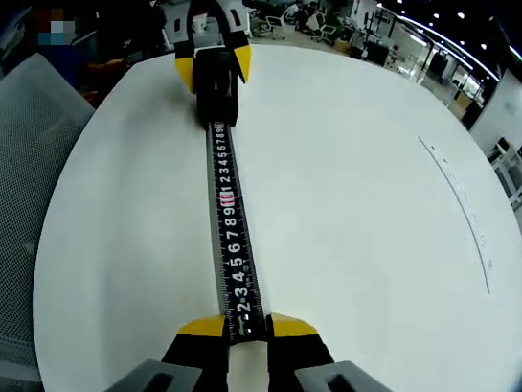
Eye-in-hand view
Do you know how wide the tape measure at column 238, row 287 is, in centimetres? Reply in plain English. Edge to edge, the tape measure at column 238, row 287 spans 2.3 cm.
Estimate depth: the tape measure at column 238, row 287. I need it in centimetres. Reply in plain English. The tape measure at column 238, row 287 has a depth from the camera of 11.9 cm.
